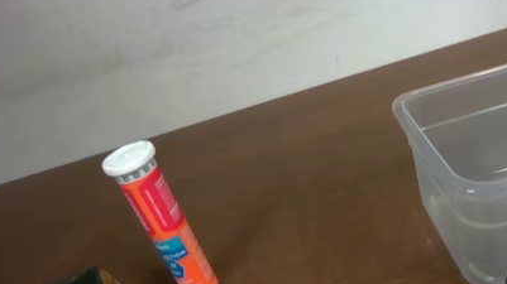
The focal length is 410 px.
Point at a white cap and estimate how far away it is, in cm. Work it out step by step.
Location: (134, 154)
Edge pixels: (104, 171), (152, 146)
Apparent size = sqrt((152 - 104)^2 + (171 - 146)^2) = 54 px
Physical size: about 3.3 cm
Depth = focal length * physical size / apparent size = 410 * 3.3 / 54 = 25.1 cm
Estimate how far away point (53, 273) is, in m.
0.405
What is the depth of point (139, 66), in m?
0.583
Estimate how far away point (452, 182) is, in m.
0.232
